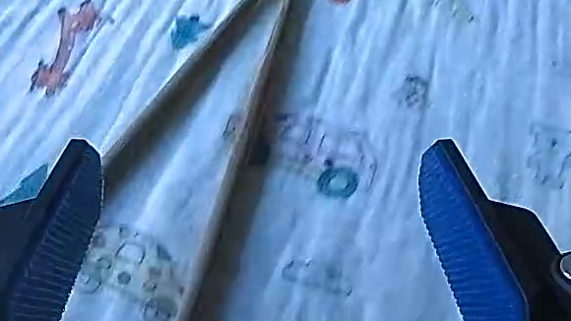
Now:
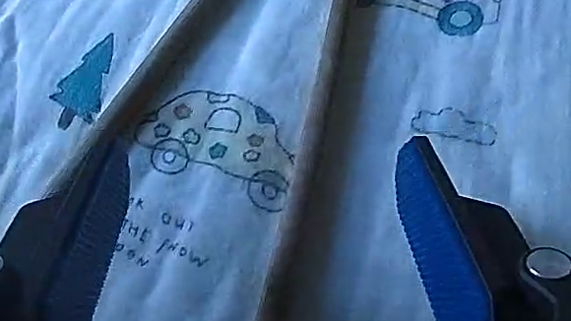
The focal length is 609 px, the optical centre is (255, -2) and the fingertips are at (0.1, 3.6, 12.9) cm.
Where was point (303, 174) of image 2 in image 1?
[188, 306]
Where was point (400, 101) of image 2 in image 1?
[276, 252]
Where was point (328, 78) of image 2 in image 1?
[217, 227]
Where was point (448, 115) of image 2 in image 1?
[314, 267]
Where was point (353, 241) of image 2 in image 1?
out of view
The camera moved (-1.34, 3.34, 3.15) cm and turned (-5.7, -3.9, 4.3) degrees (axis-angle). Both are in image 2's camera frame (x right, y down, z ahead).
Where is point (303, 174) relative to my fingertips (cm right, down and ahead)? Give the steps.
In image 1: (188, 306)
Lens distortion: too large to triangulate
Depth: about 14.0 cm
Right of the camera: about 1.1 cm
Down from the camera: about 4.2 cm
From the fingertips = (right, down, depth) - fingertips = (1.1, 4.2, 14.0) - (0.1, 3.6, 12.9) = (1.0, 0.6, 1.1) cm
Between the fingers? maybe
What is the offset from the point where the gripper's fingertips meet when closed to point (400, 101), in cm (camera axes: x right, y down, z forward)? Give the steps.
In image 1: (276, 252)
Lens distortion: too large to triangulate
Depth: about 15.2 cm
Right of the camera: about 3.7 cm
Down from the camera: about 2.7 cm
From the fingertips = (right, down, depth) - fingertips = (3.7, 2.7, 15.2) - (0.1, 3.6, 12.9) = (3.6, -0.9, 2.3) cm
Between the fingers? no
